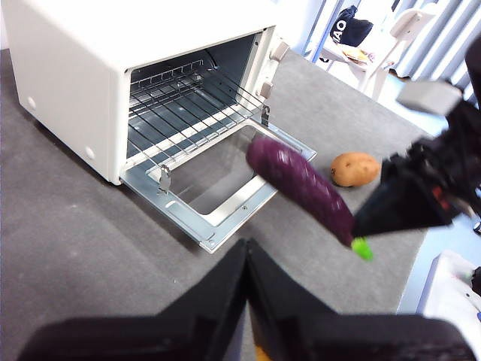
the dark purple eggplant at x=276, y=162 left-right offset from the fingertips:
3 centimeters right
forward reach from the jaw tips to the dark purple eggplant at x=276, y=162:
20 centimeters
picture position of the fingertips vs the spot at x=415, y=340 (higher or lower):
higher
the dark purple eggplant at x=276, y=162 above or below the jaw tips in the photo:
above
